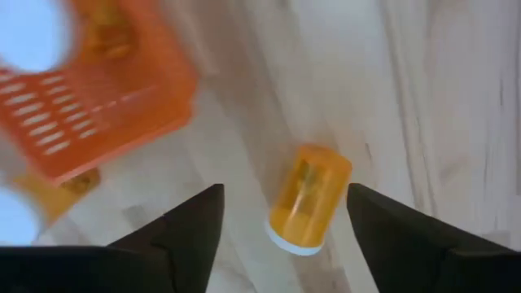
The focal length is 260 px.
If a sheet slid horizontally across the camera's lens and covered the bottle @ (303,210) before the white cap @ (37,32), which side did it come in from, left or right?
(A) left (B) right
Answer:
B
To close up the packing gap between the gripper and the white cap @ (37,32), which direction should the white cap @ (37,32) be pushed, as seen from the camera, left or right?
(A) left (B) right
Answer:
B
